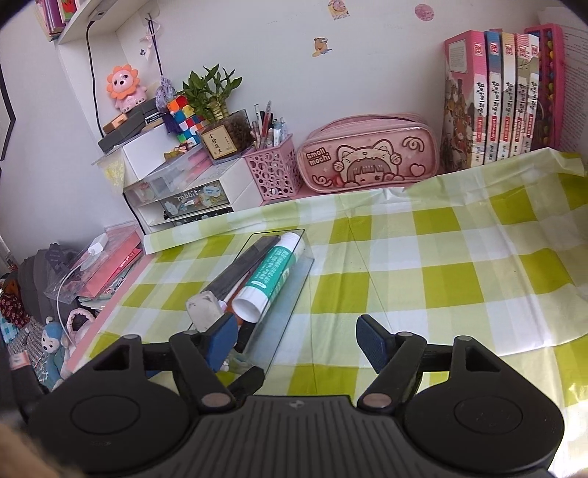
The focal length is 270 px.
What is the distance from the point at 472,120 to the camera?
0.799 feet

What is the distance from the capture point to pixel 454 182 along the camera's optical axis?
0.986ft

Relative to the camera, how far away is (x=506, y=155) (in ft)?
0.80

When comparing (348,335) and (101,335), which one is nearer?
(348,335)

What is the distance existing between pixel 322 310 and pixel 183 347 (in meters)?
0.19

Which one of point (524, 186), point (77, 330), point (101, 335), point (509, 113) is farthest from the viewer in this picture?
point (77, 330)

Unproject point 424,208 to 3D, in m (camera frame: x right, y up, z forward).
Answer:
(0.171, 0.063, 0.333)

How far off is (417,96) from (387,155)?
13.7cm

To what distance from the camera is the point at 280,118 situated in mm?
463

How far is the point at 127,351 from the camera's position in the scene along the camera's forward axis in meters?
0.07

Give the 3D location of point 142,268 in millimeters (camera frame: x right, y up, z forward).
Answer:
(-299, -26, 475)

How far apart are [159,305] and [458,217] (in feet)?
1.38

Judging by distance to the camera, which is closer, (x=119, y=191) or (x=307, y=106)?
(x=119, y=191)

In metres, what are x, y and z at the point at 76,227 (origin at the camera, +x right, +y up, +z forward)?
(-0.879, 0.114, 0.835)

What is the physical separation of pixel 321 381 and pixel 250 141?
1.438ft

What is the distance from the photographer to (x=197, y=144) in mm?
455

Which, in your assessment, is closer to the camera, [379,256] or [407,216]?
[379,256]

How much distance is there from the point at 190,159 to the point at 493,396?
0.50 meters

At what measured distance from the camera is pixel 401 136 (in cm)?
35.2

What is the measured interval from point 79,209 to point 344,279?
98.5 centimetres

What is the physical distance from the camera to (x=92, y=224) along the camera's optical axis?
792mm

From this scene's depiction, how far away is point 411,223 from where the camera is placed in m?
0.32

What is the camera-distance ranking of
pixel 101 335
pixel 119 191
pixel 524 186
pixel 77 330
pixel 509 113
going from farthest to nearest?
1. pixel 77 330
2. pixel 119 191
3. pixel 101 335
4. pixel 524 186
5. pixel 509 113
